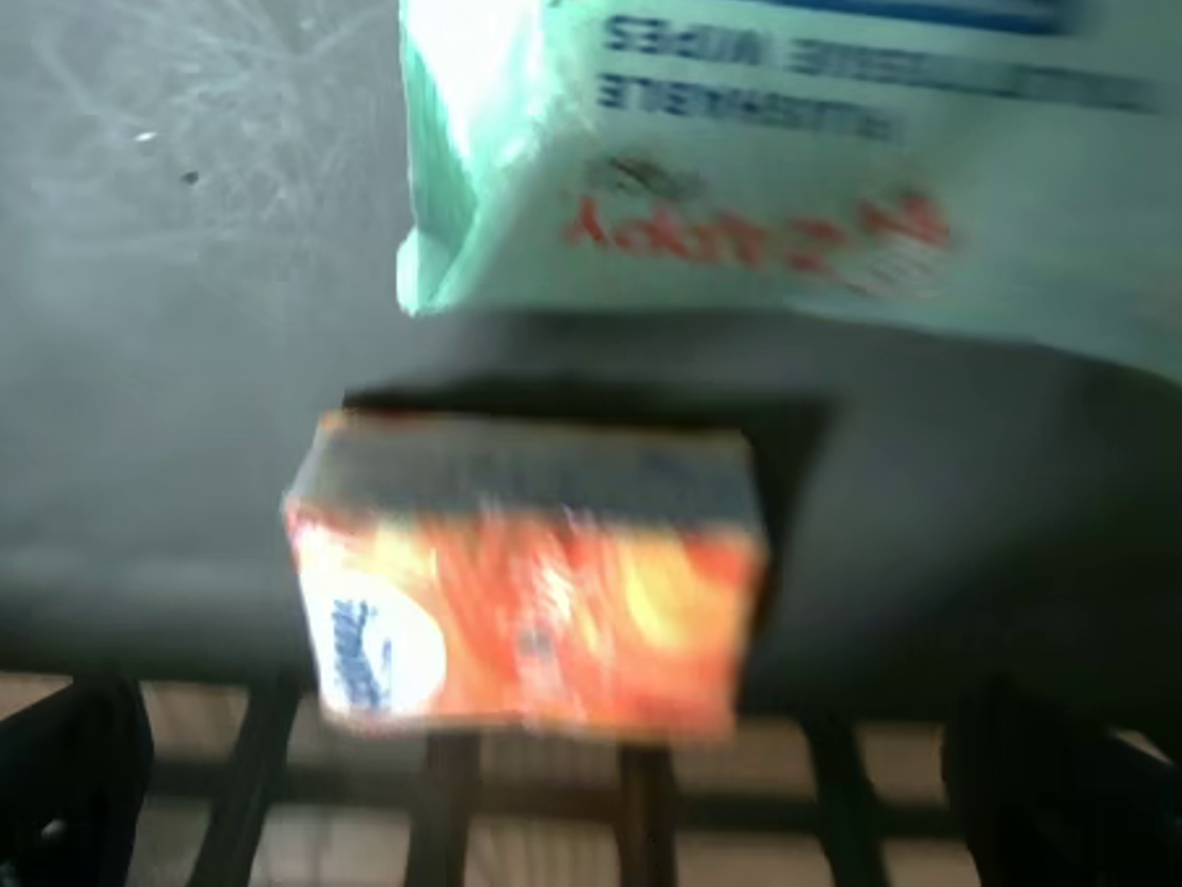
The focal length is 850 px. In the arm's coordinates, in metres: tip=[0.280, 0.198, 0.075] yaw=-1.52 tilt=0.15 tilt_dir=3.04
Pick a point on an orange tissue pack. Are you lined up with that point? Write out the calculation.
Orange tissue pack: at (528, 556)
Spot straight below the gripper: (538, 490)
Gap right in the picture ≈ -0.001 m
Gap up in the picture ≈ -0.008 m
Picture right, in the arm's axes = (cos(yaw), sin(yaw)) = (cos(-1.52), sin(-1.52)) = (0.051, -0.999)
Picture up, in the arm's axes = (-sin(yaw), cos(yaw)) = (0.999, 0.051)
Move = gap right × picture right + gap up × picture up = -0.001 × (0.051, -0.999) + (-0.008) × (0.999, 0.051) = (-0.008, 0.001) m
New position = tip + move = (0.280, 0.198) + (-0.008, 0.001) = (0.272, 0.199) m
Length of the move = √((-0.008)² + 0.001²) = 0.008 m
Lined up (within 0.02 m)? 0.008 < 0.02, so yes
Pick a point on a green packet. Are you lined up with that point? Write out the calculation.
Green packet: at (992, 142)
Spot straight below the gripper: (538, 490)
Gap right in the picture ≈ 0.050 m
Gap up in the picture ≈ 0.056 m
Picture right, in the arm's axes = (cos(yaw), sin(yaw)) = (cos(-1.52), sin(-1.52)) = (0.051, -0.999)
Picture up, in the arm's axes = (-sin(yaw), cos(yaw)) = (0.999, 0.051)
Move = gap right × picture right + gap up × picture up = 0.050 × (0.051, -0.999) + 0.056 × (0.999, 0.051) = (0.058, -0.047) m
New position = tip + move = (0.280, 0.198) + (0.058, -0.047) = (0.338, 0.151) m
Length of the move = √(0.058² + (-0.047)²) = 0.075 m
Lined up (within 0.02 m)? 0.075 ≥ 0.02, so no
